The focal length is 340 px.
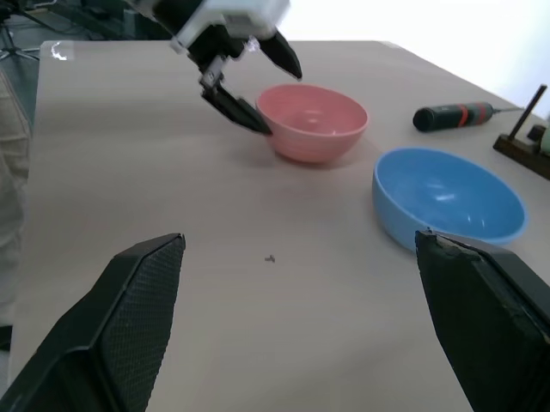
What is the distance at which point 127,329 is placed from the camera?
6.4 centimetres

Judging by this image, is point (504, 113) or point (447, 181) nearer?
point (447, 181)

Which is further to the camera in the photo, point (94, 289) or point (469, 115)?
point (469, 115)

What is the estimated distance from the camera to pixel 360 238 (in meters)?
0.315

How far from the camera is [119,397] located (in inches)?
2.43

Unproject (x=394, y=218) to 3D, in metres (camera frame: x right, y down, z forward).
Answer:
(0.103, 0.010, 0.283)

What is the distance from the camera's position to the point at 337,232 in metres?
0.317

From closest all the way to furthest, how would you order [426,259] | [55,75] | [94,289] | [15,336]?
[94,289], [426,259], [15,336], [55,75]

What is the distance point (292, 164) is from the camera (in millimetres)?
387

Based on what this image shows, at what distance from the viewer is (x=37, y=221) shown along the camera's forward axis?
28.8cm

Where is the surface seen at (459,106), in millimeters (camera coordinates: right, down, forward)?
(294, -156, 522)

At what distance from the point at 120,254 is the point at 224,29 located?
280mm

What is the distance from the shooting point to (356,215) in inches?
13.27

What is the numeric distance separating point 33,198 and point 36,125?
0.134 meters

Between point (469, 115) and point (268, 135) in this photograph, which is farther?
point (469, 115)

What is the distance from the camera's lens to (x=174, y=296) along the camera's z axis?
93mm

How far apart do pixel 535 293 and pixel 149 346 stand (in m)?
0.078

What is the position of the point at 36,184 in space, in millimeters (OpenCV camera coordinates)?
(-224, -21, 321)

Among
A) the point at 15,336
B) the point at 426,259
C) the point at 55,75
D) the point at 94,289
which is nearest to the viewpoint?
the point at 94,289

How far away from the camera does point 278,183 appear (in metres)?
0.359

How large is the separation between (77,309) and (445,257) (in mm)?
81

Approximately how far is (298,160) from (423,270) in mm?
305

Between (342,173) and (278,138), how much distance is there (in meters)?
0.083
